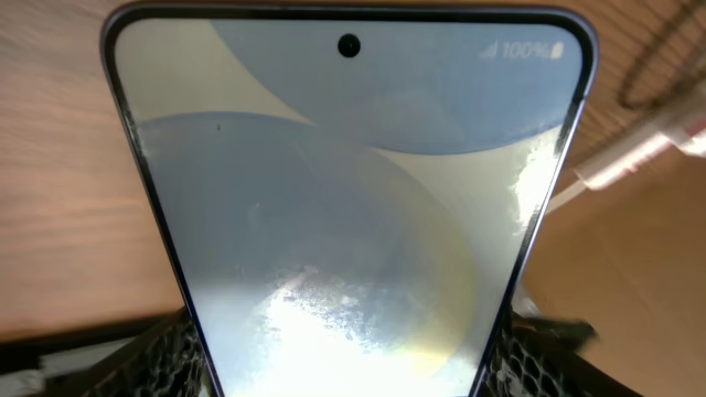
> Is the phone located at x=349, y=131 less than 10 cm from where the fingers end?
Yes.
